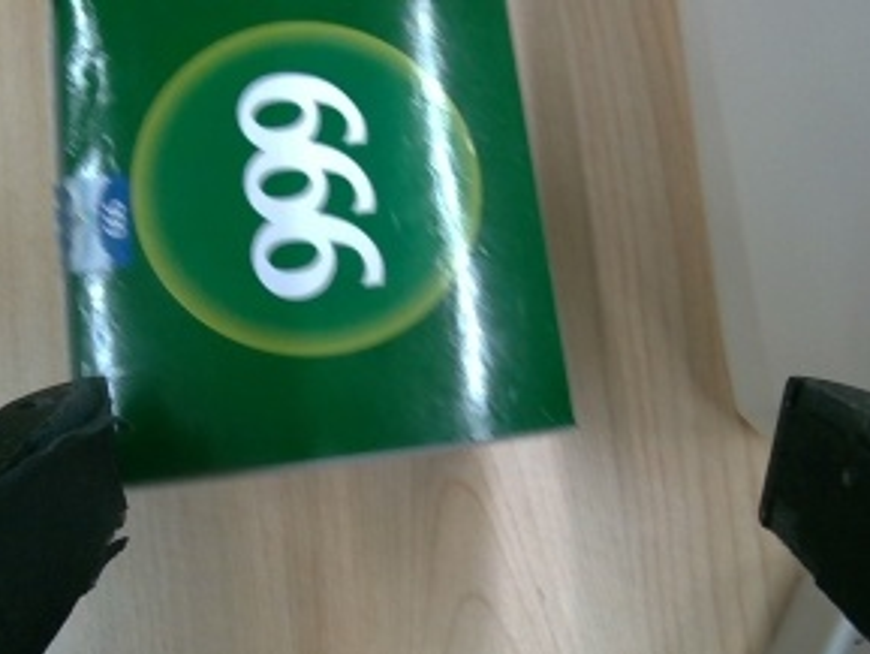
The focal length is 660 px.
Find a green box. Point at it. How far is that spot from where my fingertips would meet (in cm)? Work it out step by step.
Where the fingertips would meet: pixel (439, 399), depth ≈ 11.2 cm
Green box: pixel (314, 317), depth ≈ 9.9 cm
Forward = object depth - fingertip depth = 9.9 - 11.2 = -1.3 cm
Right of the fingertips ≈ -2.0 cm
Down from the fingertips ≈ -1.3 cm
Total distance = sqrt(forward^2 + right^2 + down^2) = sqrt((-1.3)^2 + (-2.0)^2 + (-1.3)^2) = 2.7 cm
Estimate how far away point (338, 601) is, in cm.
16.6
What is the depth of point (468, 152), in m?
0.105
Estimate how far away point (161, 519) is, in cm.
16.5
